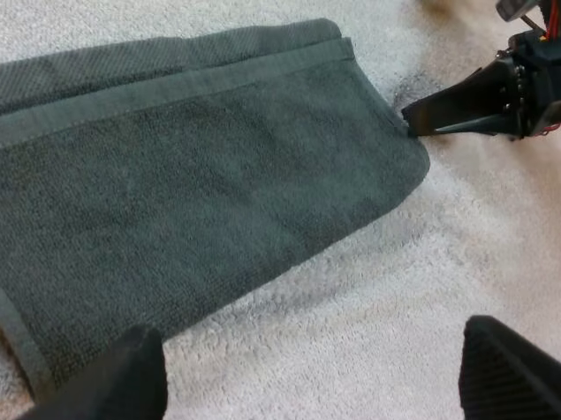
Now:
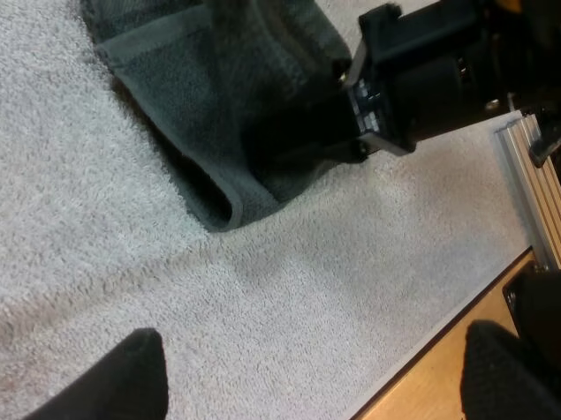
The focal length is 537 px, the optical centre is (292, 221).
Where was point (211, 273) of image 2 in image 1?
[314, 351]
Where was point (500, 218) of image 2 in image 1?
out of view
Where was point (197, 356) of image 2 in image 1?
out of view
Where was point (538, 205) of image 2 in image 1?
out of view
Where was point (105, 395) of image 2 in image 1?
on the gripper
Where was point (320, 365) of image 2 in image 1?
out of view
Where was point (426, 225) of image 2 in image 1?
hidden
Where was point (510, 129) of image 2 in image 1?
out of view
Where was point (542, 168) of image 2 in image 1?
out of view
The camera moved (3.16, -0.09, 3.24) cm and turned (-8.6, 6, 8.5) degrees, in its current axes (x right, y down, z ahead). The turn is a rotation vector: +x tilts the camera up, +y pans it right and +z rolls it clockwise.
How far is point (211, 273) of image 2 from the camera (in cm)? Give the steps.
Match in image 1: (314, 351)
Lens distortion: small
With the camera's turn undone = (314, 351) rotated by (8.6, -6, -8.5) degrees = (271, 268)
Disparity in x = 271 - 211 = 60 px
Pixels from centre = 271 - 292 = -21 px
Depth = (focal length · move right - pixels from centre · move ahead) / disparity = (537 · 3.16 - (-21) · 3.24) / 60 = (1696.92 - (-68.04)) / 60 = 1764.96 / 60 = 29.4 cm
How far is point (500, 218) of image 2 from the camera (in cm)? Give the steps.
Match in image 1: out of view, so can't triangulate
Depth by eye ≈ 53.0 cm
